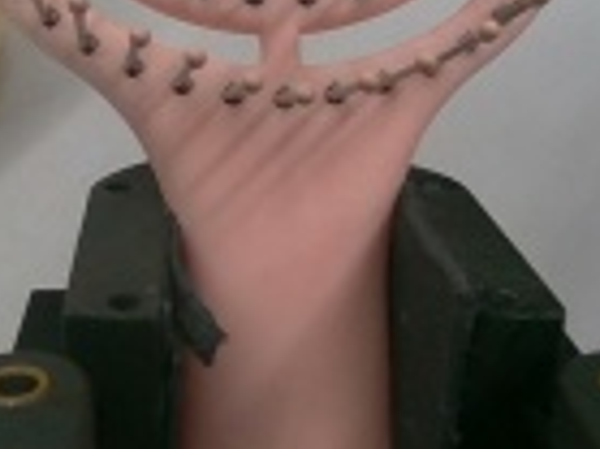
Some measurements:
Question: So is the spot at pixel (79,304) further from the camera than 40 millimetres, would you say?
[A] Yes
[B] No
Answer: A

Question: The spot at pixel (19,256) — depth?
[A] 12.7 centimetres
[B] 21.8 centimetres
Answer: B

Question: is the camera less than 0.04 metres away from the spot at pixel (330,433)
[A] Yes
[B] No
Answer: B

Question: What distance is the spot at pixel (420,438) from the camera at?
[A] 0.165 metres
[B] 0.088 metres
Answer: B

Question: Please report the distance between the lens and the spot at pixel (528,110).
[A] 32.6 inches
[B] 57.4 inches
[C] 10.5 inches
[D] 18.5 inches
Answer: C

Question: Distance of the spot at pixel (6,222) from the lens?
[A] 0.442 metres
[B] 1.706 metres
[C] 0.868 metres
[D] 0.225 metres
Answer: D

